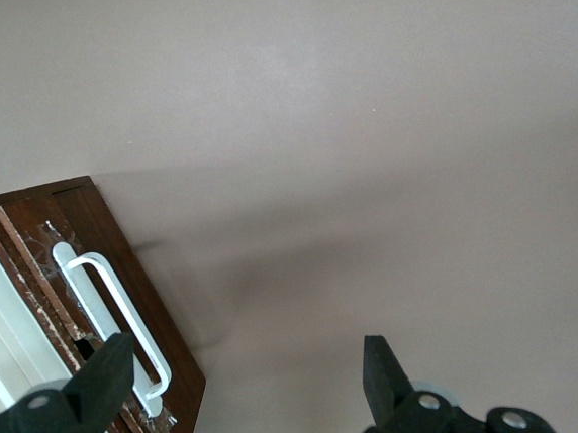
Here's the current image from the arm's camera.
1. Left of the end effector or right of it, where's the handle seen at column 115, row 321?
Left, no doubt.
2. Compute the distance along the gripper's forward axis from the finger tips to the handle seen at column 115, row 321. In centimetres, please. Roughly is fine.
Close to 25 cm.
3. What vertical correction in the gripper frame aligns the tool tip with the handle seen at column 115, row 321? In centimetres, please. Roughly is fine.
You'd move 13 cm down.
